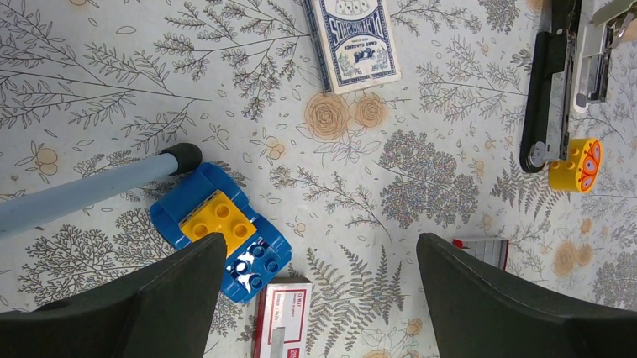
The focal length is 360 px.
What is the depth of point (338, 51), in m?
0.27
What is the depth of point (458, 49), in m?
0.35
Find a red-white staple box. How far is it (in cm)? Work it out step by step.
Position in the image: (286, 295)
Edges: (256, 321), (308, 326)
Apparent span = √((308 − 256)² + (326 − 321)²) = 52 px
True span ≈ 4.1 cm
Depth = focal length × true span ÷ apparent span = 360 × 4.1 ÷ 52 = 28.4 cm
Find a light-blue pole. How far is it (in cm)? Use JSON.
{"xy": [1, 220], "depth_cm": 12.9}
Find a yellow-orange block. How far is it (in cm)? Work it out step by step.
Position in the image: (216, 216)
Edges: (197, 206), (236, 248)
Apparent span = √((236 − 197)² + (248 − 206)²) = 57 px
True span ≈ 3.3 cm
Depth = focal length × true span ÷ apparent span = 360 × 3.3 ÷ 57 = 20.8 cm
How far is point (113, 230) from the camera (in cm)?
23.7
